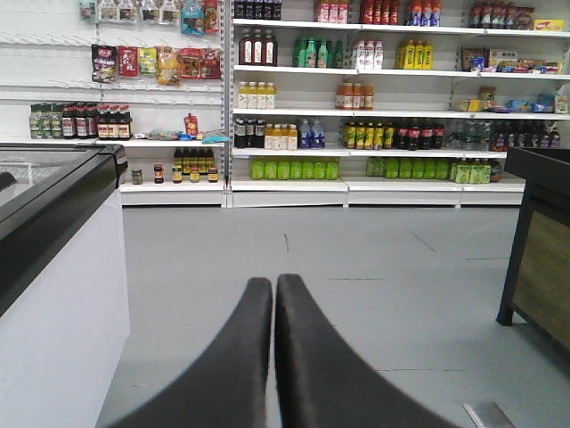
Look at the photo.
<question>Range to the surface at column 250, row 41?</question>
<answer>9.8 feet</answer>
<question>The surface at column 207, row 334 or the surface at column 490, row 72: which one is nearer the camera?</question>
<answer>The surface at column 207, row 334</answer>
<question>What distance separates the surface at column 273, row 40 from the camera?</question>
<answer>9.9 feet</answer>
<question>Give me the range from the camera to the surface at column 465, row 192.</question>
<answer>11.1 feet</answer>
